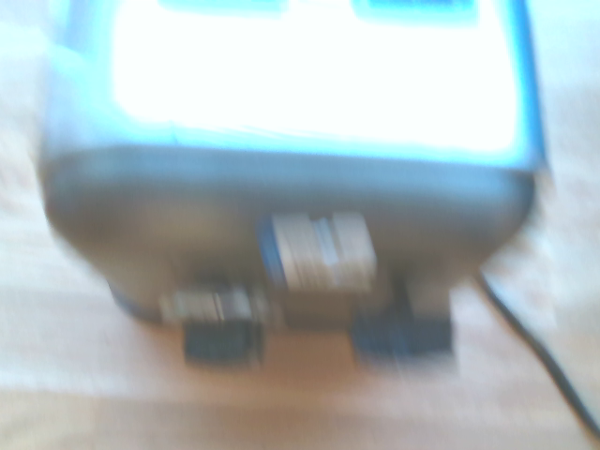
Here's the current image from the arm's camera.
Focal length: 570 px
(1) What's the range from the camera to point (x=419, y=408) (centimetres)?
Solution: about 31.2 cm
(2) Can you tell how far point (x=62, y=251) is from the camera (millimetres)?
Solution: about 319 mm
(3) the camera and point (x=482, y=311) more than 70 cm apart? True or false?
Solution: false
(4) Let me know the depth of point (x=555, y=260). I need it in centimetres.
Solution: about 33.7 cm
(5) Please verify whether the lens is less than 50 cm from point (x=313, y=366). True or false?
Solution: true
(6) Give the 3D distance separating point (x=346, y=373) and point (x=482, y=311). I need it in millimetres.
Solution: about 86 mm
